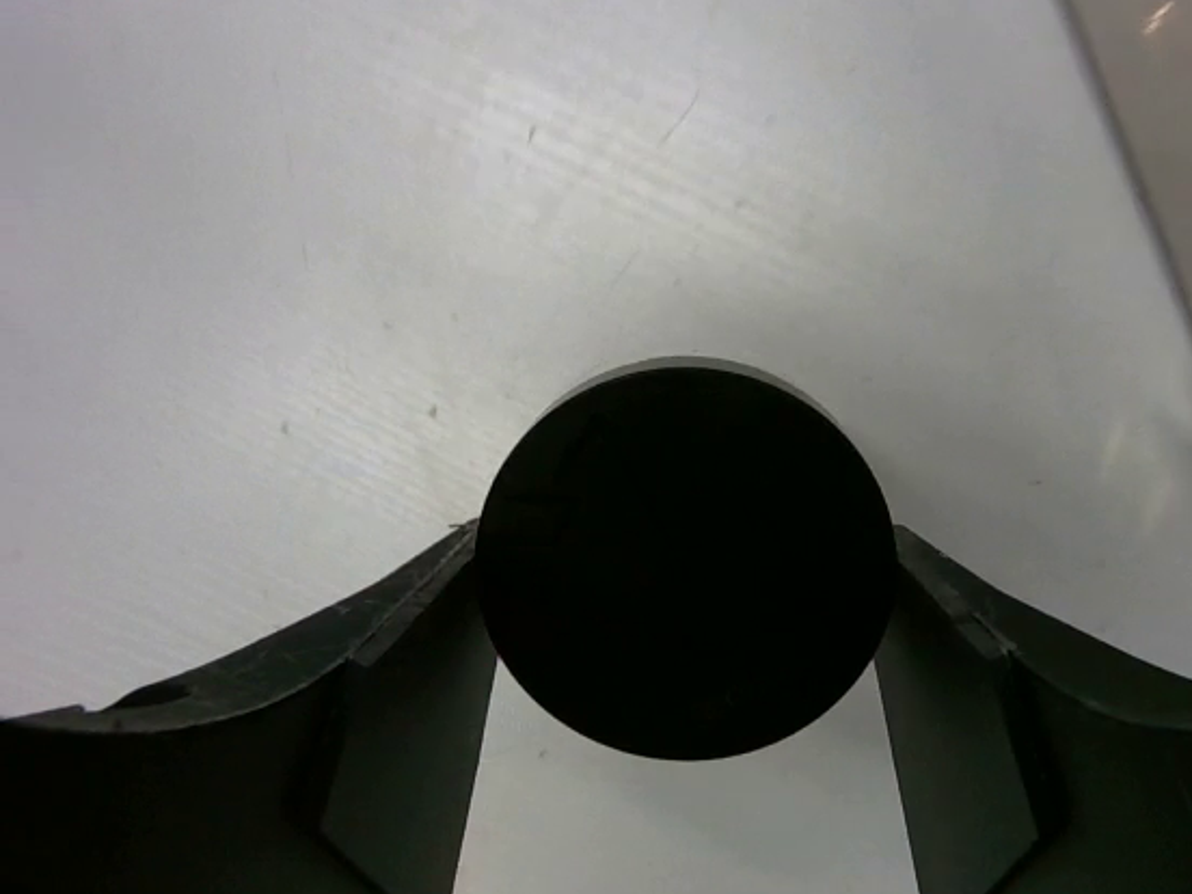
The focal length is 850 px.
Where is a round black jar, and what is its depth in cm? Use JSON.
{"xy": [685, 558], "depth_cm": 13.2}
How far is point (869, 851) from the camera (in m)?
0.231
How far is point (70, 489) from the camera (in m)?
0.222
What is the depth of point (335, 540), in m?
0.223
